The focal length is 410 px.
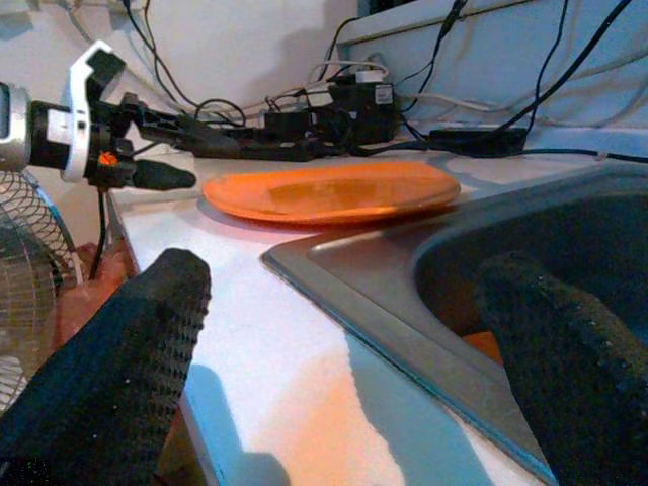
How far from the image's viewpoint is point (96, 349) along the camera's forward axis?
0.204ft

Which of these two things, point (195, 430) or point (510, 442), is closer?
point (510, 442)

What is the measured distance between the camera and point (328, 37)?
87.0 cm

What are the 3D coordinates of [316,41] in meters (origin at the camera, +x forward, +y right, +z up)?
(0.861, -0.015, 0.411)

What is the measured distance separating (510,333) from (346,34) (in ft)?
2.873

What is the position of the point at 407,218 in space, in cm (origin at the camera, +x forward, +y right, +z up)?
(29.9, 6.1, 1.3)

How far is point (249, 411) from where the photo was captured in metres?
0.136

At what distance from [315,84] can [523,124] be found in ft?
1.360

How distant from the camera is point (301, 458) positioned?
116mm

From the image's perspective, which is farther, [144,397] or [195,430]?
[195,430]

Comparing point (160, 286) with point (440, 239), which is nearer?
point (160, 286)

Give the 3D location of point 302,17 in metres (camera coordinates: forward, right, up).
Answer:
(0.844, -0.044, 0.451)

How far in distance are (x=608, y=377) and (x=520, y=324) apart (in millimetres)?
23

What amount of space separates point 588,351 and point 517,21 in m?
0.596

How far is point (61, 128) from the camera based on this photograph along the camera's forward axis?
0.321 meters

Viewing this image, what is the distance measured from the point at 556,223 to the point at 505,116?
0.318 m

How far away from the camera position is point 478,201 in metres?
0.314

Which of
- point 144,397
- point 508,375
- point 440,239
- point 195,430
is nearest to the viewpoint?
point 144,397

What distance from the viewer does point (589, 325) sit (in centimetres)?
6.7

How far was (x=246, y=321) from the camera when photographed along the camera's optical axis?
0.192 m

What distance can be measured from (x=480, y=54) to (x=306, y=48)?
0.394 meters

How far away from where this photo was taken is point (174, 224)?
35.2 cm

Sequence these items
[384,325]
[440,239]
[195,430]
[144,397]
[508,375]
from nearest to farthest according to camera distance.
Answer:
1. [144,397]
2. [508,375]
3. [195,430]
4. [384,325]
5. [440,239]
